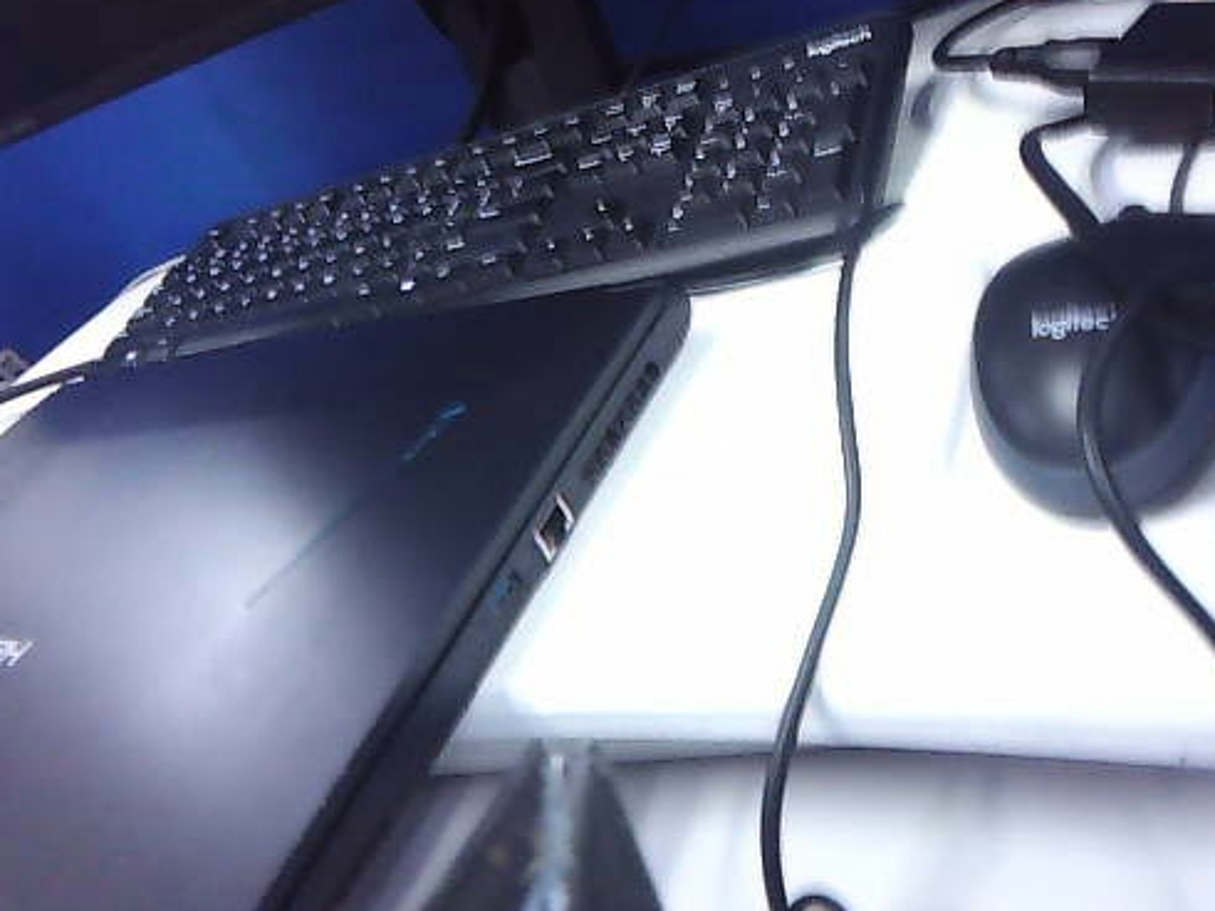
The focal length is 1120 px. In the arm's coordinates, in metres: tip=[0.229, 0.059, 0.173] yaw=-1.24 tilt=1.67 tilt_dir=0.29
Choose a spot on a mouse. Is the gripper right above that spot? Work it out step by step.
Mouse: pixel (1035, 377)
Spot straight below the gripper: below the image
Gap right in the image ~ 0.062 m
Gap up in the image ~ 0.152 m
Image right, in the arm's axes = (cos(yaw), sin(yaw)) = (cos(-1.24), sin(-1.24)) = (0.325, -0.946)
Image up, in the arm's axes = (-sin(yaw), cos(yaw)) = (0.946, 0.325)
Move = gap right * image right + gap up * image up = 0.062 * (0.325, -0.946) + 0.152 * (0.946, 0.325) = (0.164, -0.009) m
Goal = tip + move = (0.229, 0.059) + (0.164, -0.009) = (0.393, 0.050) m
Distance to move = sqrt(0.164**2 + (-0.009)**2) = 0.164 m
Lined up (within 0.02 m)? 0.164 >= 0.02, so no
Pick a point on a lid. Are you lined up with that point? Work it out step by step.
Lid: pixel (184, 597)
Spot straight below the gripper: below the image
Gap right in the image ~ -0.184 m
Gap up in the image ~ 0.193 m
Image right, in the arm's axes = (cos(yaw), sin(yaw)) = (cos(-1.24), sin(-1.24)) = (0.325, -0.946)
Image up, in the arm's axes = (-sin(yaw), cos(yaw)) = (0.946, 0.325)
Move = gap right * image right + gap up * image up = -0.184 * (0.325, -0.946) + 0.193 * (0.946, 0.325) = (0.123, 0.237) m
Goal = tip + move = (0.229, 0.059) + (0.123, 0.237) = (0.352, 0.296) m
Distance to move = sqrt(0.123**2 + 0.237**2) = 0.267 m
Lined up (within 0.02 m)? 0.267 >= 0.02, so no
